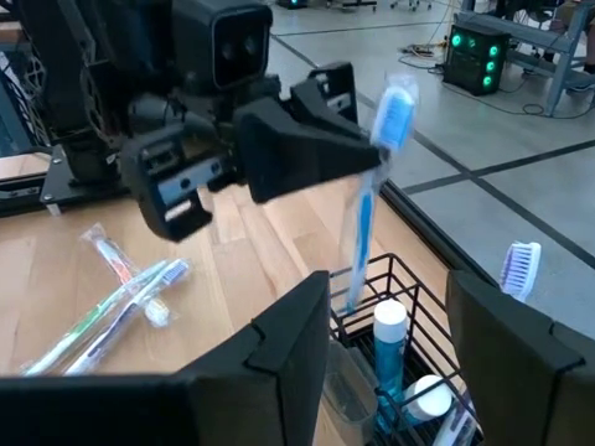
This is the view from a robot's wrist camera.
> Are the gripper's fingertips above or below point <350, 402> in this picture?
above
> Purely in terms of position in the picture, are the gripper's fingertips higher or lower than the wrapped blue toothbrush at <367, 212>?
lower
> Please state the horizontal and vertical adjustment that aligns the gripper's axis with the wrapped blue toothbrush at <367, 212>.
0.1 in to the left; 1.0 in down
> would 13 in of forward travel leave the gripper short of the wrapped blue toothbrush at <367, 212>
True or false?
false
